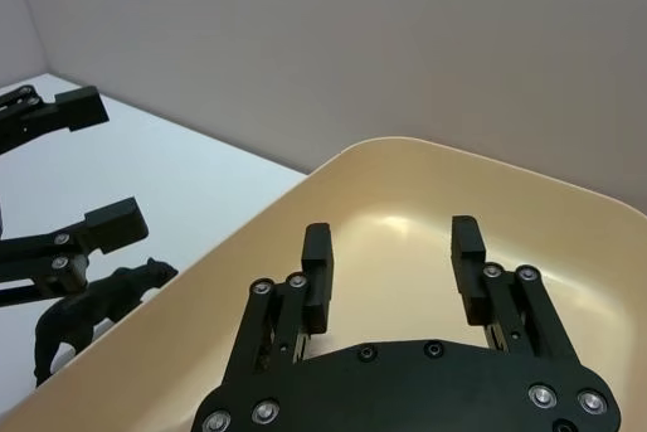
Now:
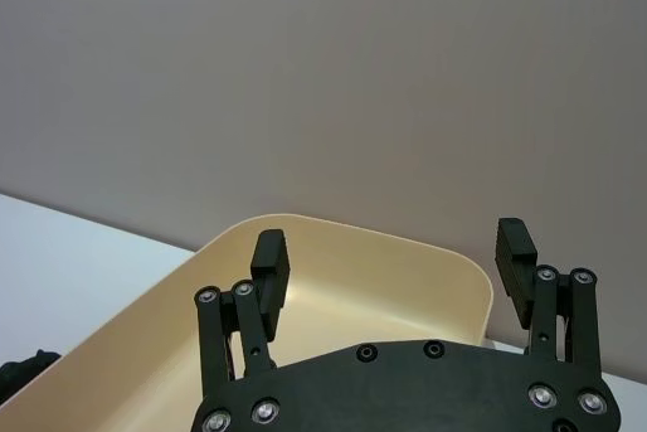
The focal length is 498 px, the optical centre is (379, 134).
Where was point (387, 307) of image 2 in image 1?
[520, 255]
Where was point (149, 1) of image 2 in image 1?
out of view
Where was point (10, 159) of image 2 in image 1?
[110, 57]
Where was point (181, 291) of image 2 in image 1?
[297, 213]
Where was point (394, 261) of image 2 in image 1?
[539, 204]
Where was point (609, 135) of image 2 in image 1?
out of view
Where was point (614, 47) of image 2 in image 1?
out of view
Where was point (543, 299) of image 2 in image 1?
on the gripper
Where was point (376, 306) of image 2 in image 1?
[508, 252]
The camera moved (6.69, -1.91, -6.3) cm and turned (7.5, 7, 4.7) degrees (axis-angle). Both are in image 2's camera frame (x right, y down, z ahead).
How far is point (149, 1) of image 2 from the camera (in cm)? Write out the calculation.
Match in image 1: out of view, so can't triangulate
Depth ≈ 42.9 cm
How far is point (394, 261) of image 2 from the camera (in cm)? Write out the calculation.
Match in image 1: (539, 204)
Lens distortion: small
With the camera's turn undone = (539, 204) rotated by (-7.5, -7, -4.7) degrees = (485, 258)
Parallax in x = 485 − 394 = 91 px
Pixels from centre = 485 − 379 = 106 px
Depth = (focal length × move right − pixels from centre × move ahead) / parallax = (498 × 6.69 − 106 × (-6.3)) / 91 = (3331.62 − (-667.8)) / 91 = 3999.42 / 91 = 43.9 cm
